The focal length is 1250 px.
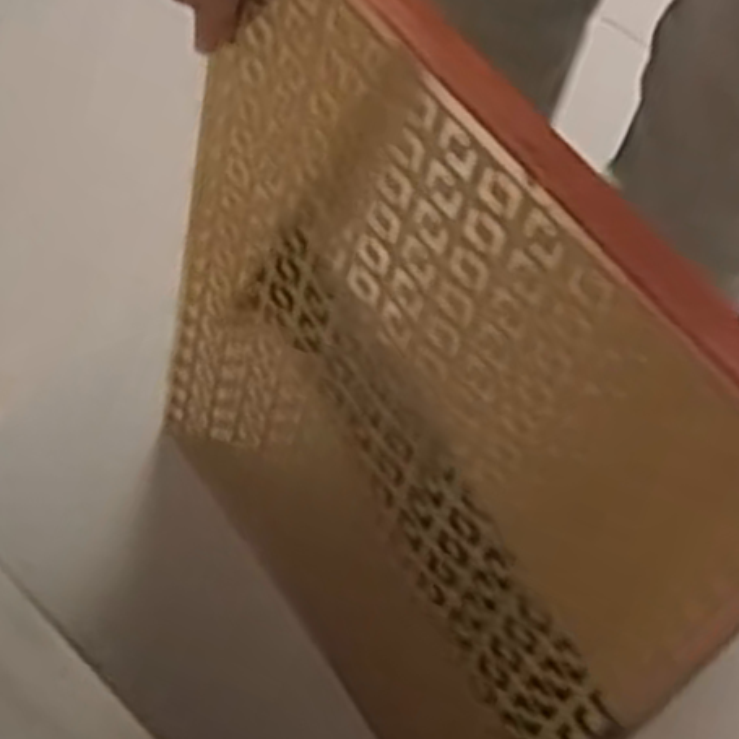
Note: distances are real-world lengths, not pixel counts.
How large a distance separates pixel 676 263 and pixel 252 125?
27.8 centimetres

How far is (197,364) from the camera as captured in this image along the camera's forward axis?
873 mm

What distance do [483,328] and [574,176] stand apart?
99 mm

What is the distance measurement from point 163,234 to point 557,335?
1.948 feet

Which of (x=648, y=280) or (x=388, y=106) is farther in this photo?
(x=388, y=106)

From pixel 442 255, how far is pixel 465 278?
16mm

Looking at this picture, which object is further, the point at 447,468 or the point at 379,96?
the point at 447,468

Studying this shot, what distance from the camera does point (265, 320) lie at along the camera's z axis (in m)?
0.760

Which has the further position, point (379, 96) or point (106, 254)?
point (106, 254)

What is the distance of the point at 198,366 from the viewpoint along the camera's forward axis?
2.863 ft

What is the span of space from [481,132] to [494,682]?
0.331 meters

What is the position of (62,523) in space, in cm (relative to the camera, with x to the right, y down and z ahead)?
(-23.4, 11.7, 96.8)

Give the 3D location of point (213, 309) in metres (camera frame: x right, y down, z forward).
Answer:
(-0.102, -0.039, 0.817)

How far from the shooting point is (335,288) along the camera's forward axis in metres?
0.675

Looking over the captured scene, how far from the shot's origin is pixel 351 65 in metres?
0.576

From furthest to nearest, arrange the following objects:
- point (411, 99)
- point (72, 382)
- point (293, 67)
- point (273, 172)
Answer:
point (72, 382) → point (273, 172) → point (293, 67) → point (411, 99)

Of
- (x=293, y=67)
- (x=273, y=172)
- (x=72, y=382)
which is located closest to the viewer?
(x=293, y=67)

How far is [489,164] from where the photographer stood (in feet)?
1.719

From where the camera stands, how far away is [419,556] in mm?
721

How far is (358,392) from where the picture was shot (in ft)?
2.301

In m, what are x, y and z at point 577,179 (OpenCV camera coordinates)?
(0.084, -0.077, 0.502)

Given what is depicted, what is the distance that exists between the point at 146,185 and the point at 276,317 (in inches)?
14.70

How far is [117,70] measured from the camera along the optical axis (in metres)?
1.095
